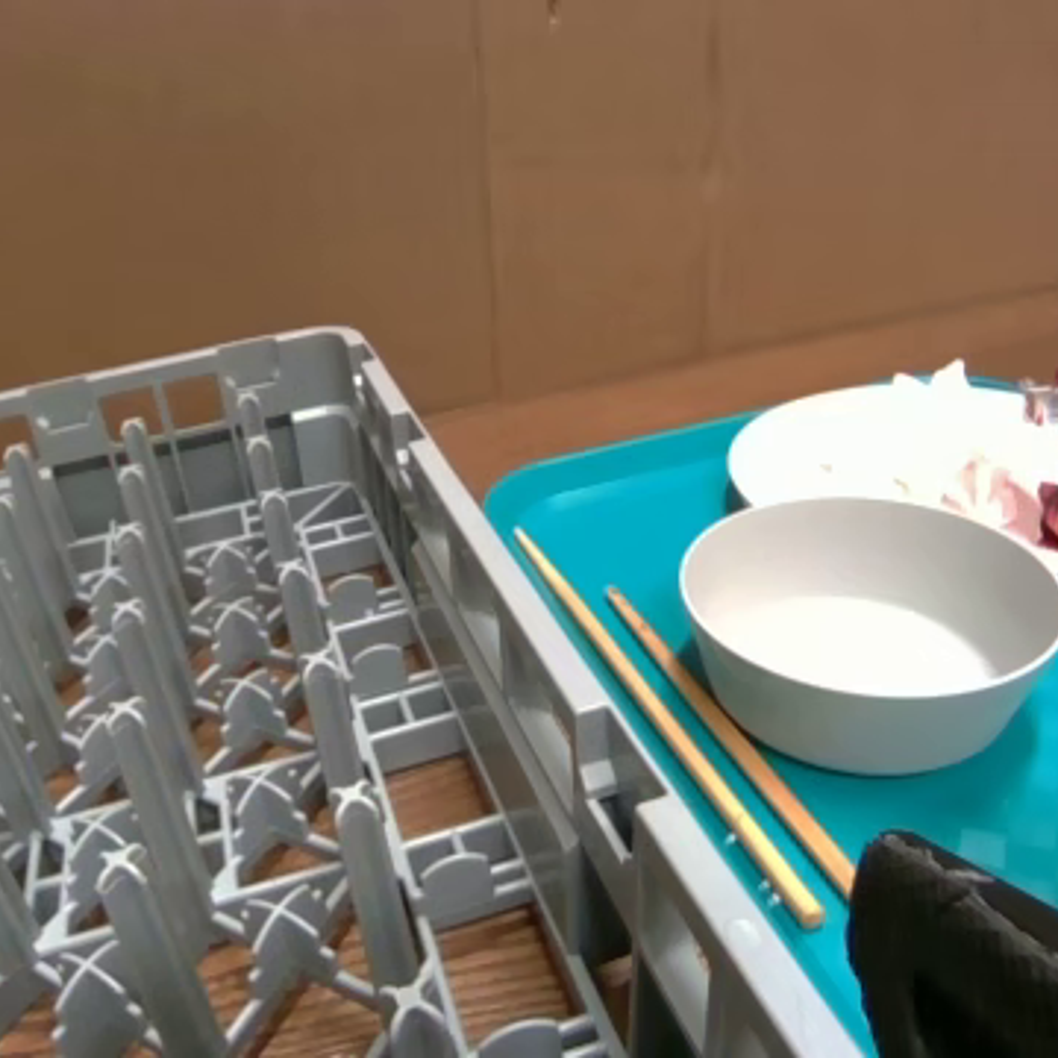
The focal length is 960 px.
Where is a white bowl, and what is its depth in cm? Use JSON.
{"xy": [877, 612], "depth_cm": 36.6}
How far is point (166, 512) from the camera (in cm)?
46.6
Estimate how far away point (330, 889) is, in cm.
27.8
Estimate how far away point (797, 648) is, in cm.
36.0
